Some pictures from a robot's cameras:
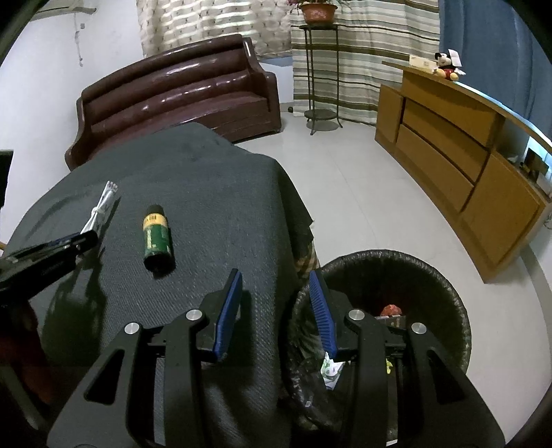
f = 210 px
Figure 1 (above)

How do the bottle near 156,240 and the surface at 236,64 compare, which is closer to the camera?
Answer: The bottle near 156,240
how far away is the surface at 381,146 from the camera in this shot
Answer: 1409 millimetres
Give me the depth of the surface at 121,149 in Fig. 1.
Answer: 411 millimetres
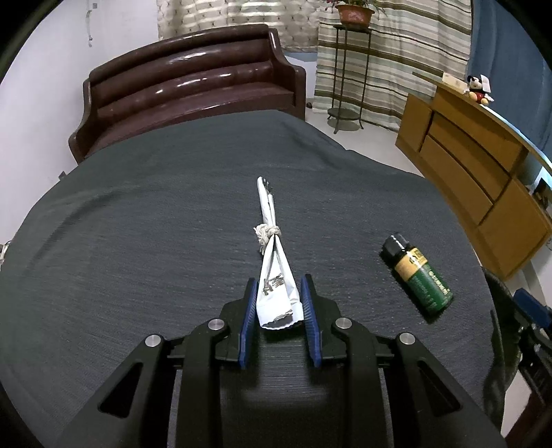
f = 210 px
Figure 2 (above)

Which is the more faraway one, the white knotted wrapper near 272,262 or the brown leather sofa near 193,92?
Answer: The brown leather sofa
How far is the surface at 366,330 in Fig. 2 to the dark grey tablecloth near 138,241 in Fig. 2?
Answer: 189 millimetres
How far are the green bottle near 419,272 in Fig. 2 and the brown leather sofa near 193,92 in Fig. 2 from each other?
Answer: 1886 millimetres
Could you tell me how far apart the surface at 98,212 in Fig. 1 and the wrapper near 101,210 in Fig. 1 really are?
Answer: 6 millimetres
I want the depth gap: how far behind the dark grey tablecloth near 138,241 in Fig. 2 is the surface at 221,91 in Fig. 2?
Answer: 1205 millimetres
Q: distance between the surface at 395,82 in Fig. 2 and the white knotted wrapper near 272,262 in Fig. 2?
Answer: 1985 millimetres
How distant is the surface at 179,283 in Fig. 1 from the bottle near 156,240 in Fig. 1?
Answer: 39 millimetres
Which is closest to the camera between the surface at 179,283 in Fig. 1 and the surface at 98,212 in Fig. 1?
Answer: The surface at 179,283 in Fig. 1
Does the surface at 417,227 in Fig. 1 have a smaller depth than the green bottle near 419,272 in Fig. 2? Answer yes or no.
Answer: No
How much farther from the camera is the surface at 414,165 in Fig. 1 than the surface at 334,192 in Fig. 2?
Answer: 864 millimetres
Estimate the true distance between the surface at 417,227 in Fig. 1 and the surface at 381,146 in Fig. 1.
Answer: 820 millimetres
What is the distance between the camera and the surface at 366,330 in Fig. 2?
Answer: 71 millimetres
